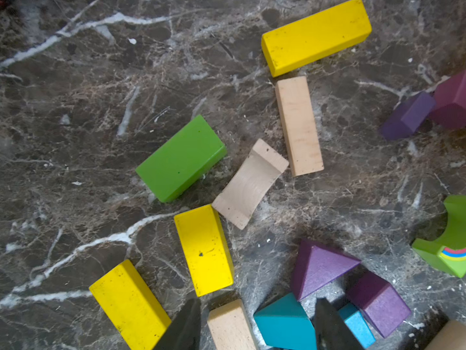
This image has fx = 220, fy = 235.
Q1. How long would a straight line from the wooden arch at x=250, y=185 to the green block at x=180, y=157 be?
Options: 13 millimeters | 58 millimeters | 6 millimeters | 27 millimeters
A1. 58 millimeters

Q2. How wide is the short yellow block at x=204, y=251, for grasping purposes?
Options: 31 millimeters | 55 millimeters | 18 millimeters
A2. 31 millimeters

Q3. Would the wooden arch go between two walls 70 millimeters apart?
Options: Yes | No
A3. Yes

Q4. what is distance between the plain wooden bar at x=234, y=340 and the teal wedge at x=285, y=325
Options: 43 millimeters | 81 millimeters | 150 millimeters
A4. 43 millimeters

